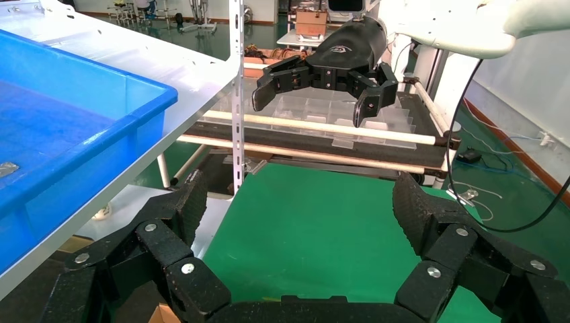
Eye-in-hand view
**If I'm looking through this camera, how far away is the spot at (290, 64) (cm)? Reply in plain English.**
35.9 cm.

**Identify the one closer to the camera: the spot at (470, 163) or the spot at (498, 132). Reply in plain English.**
Should be the spot at (470, 163).

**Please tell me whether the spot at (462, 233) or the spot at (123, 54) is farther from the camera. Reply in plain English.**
the spot at (123, 54)

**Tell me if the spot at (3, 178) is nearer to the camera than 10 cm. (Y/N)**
N

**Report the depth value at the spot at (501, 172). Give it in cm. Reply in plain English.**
Looks like 256.9 cm.

